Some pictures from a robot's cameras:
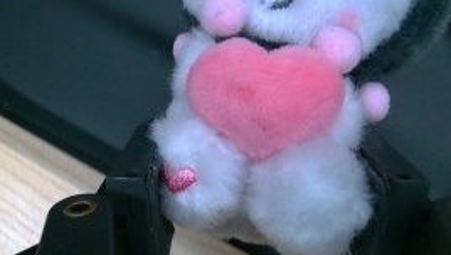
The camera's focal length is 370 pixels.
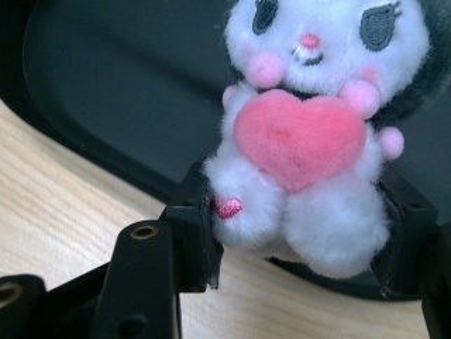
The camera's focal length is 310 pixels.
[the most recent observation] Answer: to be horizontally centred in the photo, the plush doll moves left.
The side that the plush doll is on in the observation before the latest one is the right.
